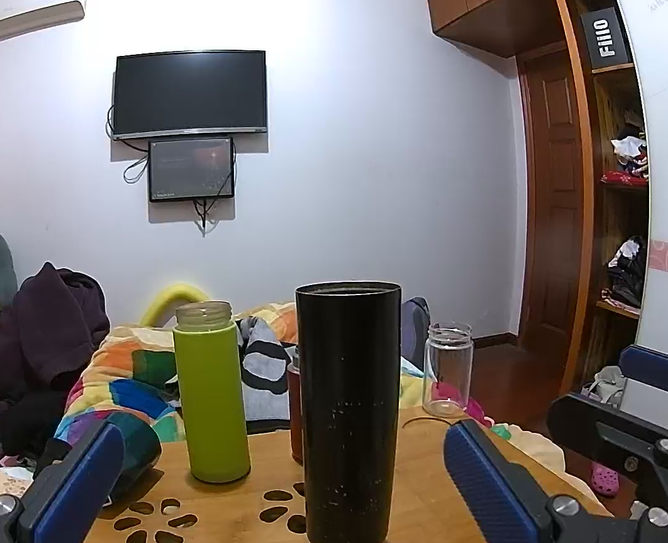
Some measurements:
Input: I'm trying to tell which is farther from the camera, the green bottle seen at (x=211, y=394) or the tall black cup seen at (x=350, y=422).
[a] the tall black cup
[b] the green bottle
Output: b
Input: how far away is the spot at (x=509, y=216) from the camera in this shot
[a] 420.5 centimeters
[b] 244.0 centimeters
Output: b
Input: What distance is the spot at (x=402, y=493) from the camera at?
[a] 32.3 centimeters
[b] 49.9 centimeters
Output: a
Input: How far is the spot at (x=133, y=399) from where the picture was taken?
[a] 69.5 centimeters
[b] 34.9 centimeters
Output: a
